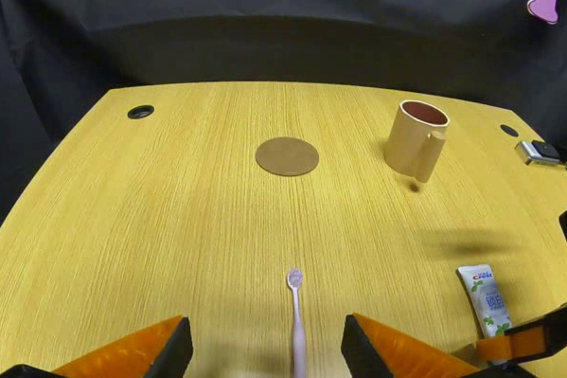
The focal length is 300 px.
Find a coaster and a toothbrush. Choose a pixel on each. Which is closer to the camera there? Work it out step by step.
Coaster: at (289, 156), depth ≈ 40.5 cm
Toothbrush: at (293, 275), depth ≈ 27.6 cm
Compare the depths: 27.6 < 40.5
Answer: toothbrush
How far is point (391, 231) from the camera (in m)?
0.315
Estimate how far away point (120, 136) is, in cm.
44.1
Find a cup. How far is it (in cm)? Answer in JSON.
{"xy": [419, 123], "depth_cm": 32.1}
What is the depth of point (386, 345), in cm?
10.9
